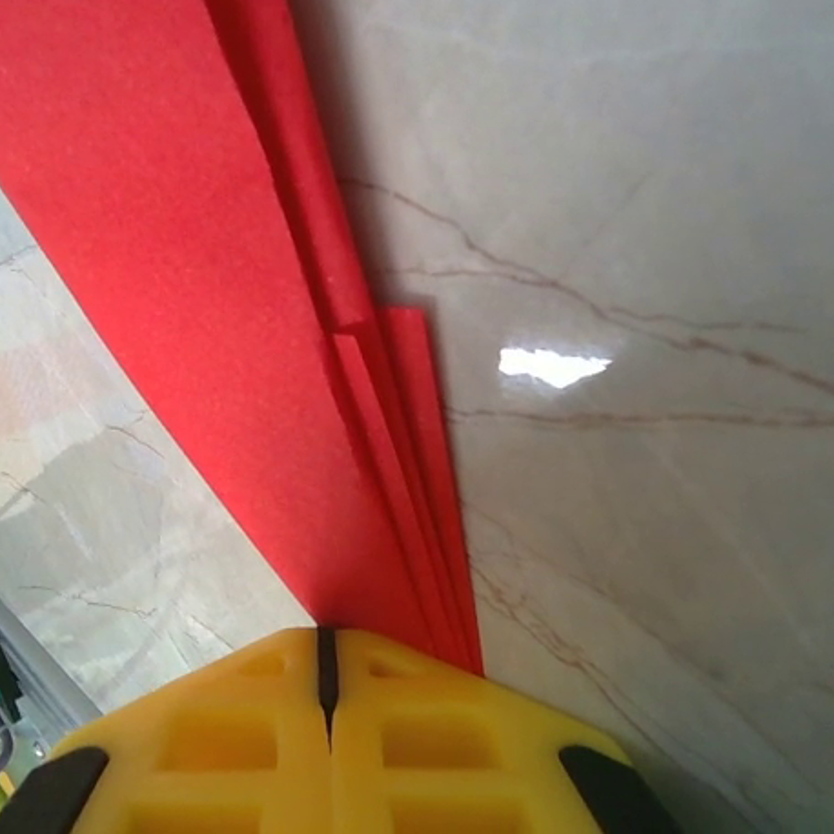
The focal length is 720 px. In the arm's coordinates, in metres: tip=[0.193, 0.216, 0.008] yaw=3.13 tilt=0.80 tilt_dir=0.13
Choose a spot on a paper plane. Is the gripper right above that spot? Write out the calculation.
Paper plane: pixel (146, 268)
Where the gripper would land: (352, 652)
Offset right in the picture ≈ -0.029 m
Offset up in the picture ≈ 0.048 m
Picture right, in the arm's axes = (cos(yaw), sin(yaw)) = (cos(3.13), sin(3.13)) = (-1.000, 0.012)
Picture up, in the arm's axes = (-sin(yaw), cos(yaw)) = (-0.012, -1.000)
Move = offset right × picture right + offset up × picture up = -0.029 × (-1.000, 0.012) + 0.048 × (-0.012, -1.000) = (0.028, -0.048) m
New position = tip + move = (0.193, 0.216) + (0.028, -0.048) = (0.221, 0.168) m
Distance to move = √(0.028² + (-0.048)²) = 0.056 m
Lined up (within 0.02 m)? 0.056 ≥ 0.02, so no
